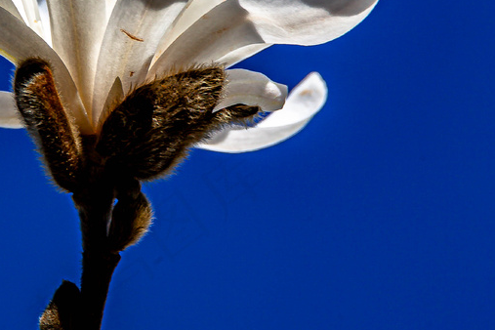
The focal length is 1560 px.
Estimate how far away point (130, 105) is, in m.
0.25
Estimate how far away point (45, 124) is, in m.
0.25
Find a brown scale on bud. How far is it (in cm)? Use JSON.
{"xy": [166, 121], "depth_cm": 25.0}
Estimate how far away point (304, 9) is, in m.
0.26
